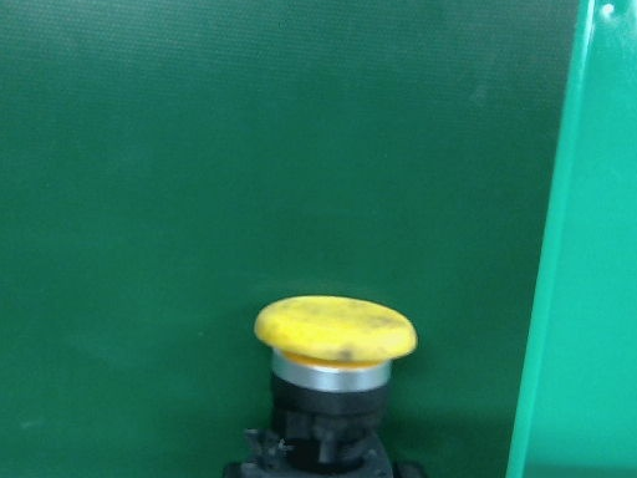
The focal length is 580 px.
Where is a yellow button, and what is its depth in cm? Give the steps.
Location: (311, 326)
Edges: (255, 329), (413, 329)
Span in pixels = 413 - 255 = 158 px
Physical span ≈ 4.0 cm
Depth = focal length * physical span / span in pixels = 580 * 4.0 / 158 = 14.7 cm
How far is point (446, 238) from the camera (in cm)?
15.0
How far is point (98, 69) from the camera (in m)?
0.136
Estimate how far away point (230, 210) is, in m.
0.144
